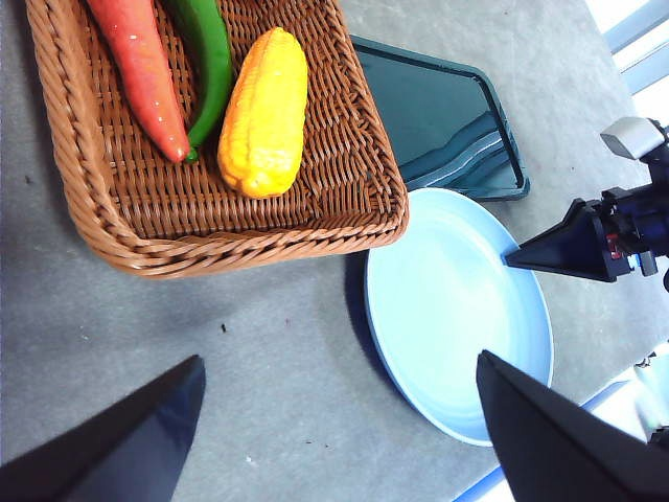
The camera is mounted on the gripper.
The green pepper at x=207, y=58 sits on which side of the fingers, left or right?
Left.
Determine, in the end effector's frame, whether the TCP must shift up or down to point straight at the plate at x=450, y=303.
Down.
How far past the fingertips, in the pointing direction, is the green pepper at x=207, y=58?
0.213 m.
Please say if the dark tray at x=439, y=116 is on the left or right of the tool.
Right.
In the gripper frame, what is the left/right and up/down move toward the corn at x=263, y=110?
0.046 m left; 0.051 m up.
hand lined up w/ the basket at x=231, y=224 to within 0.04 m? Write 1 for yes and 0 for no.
0
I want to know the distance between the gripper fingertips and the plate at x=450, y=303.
0.285 m.
